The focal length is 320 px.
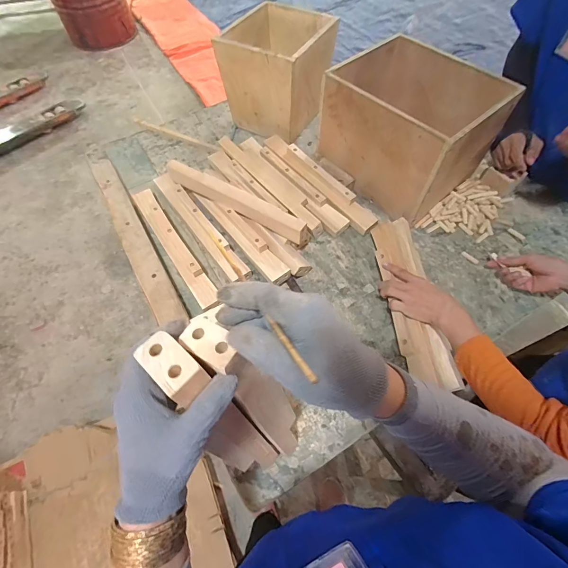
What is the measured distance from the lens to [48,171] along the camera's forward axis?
2084 millimetres

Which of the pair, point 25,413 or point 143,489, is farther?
point 25,413

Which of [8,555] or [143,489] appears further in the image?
[8,555]

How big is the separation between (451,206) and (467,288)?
0.215 meters

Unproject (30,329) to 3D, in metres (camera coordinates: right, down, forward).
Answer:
(-1.216, 0.216, 1.532)

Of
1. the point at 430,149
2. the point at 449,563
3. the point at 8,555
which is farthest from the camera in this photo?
the point at 8,555

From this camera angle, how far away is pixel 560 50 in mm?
663

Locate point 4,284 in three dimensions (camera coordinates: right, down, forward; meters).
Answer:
(-1.456, 0.004, 1.664)

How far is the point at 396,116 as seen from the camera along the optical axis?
59.8cm

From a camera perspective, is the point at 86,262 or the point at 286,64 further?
the point at 86,262

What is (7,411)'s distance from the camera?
1326 mm

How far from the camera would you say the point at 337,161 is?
82.1 cm

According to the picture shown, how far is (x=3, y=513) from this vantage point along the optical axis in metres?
0.991

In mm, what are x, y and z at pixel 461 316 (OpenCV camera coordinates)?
(292, 54, 527)

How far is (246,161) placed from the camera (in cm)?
82.0

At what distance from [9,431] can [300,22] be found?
1807 mm

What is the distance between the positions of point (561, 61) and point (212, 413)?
934mm

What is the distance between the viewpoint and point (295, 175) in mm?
790

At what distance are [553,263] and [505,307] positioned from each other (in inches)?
4.73

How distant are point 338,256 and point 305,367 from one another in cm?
55.0

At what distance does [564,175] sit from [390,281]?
1.781 feet

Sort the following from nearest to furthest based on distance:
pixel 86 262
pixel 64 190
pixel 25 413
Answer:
pixel 25 413 < pixel 86 262 < pixel 64 190

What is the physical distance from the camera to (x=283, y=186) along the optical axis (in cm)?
78.3
